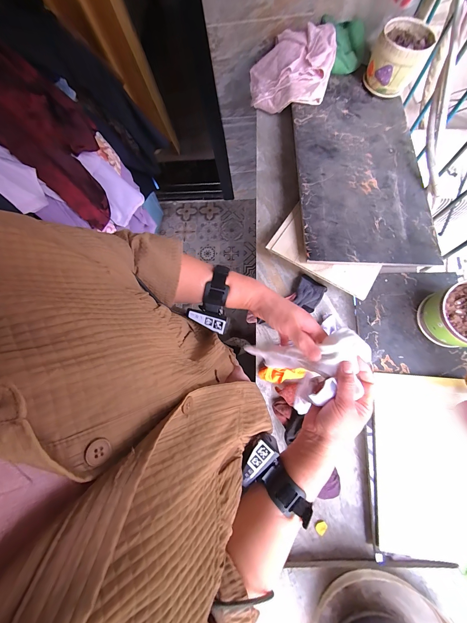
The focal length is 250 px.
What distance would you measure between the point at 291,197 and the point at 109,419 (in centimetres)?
71.5

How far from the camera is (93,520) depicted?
12.4 centimetres

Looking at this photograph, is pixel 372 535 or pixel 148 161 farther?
pixel 148 161

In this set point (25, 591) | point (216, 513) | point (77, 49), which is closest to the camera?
point (25, 591)

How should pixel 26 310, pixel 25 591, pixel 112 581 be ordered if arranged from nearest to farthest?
pixel 25 591 < pixel 112 581 < pixel 26 310

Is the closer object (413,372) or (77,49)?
(413,372)

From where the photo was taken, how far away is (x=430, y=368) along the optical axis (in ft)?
1.78

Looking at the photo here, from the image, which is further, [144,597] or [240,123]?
[240,123]

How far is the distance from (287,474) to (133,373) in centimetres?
25.5

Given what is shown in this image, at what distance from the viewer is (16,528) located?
131mm

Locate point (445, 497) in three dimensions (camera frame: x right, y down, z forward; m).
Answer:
(0.431, 0.378, 0.502)

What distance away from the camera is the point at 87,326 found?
0.593 feet

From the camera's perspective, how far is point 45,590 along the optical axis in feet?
0.35

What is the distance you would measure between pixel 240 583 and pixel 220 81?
131.1cm

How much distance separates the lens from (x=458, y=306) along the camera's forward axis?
475 mm

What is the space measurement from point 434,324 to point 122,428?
1.901 ft

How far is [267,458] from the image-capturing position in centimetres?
32.5

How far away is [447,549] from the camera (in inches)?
18.62

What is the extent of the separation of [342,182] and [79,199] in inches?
28.55

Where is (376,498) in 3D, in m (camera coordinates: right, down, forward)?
(0.307, 0.400, 0.529)

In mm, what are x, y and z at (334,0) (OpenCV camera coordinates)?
(298, -918, 729)

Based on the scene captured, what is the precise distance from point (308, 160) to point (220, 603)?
0.83m

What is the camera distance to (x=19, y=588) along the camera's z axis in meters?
0.10
